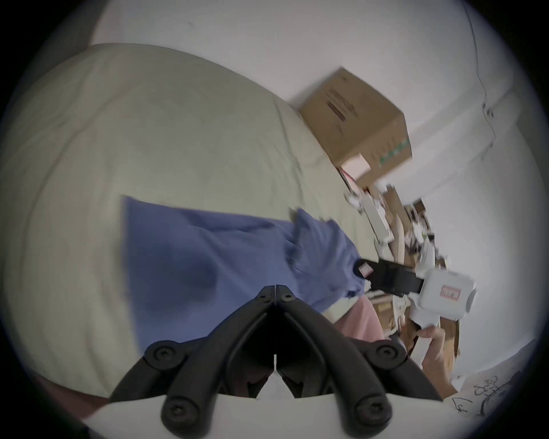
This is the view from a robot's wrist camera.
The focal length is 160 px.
Input: how far is it pixel (x=371, y=334) to pixel (x=396, y=144)
Use cm.
Output: 96.9
Input: Tell me how far into the scene pixel (x=358, y=144) sits, measured from the camera. Use cm.
Output: 72.5
Input: Give me the range from the camera to pixel (x=396, y=144). Use cm.
Output: 71.2
Input: whether pixel (x=371, y=334) is farther from the viewer than pixel (x=256, y=305)
True or false?
Output: true
Input: Estimate how far from the lens pixel (x=255, y=258) is. Use cm.
Output: 20.8
Input: Is it the case that pixel (x=405, y=187) lies farther from the camera than pixel (x=352, y=296)? True or false?
Output: true
Input: What's the straight distance from pixel (x=405, y=187) over to pixel (x=256, y=305), in cm?
Output: 306.5
Input: Tell me how far it is between pixel (x=358, y=144) and pixel (x=255, y=258). Use cm.
Output: 82.8
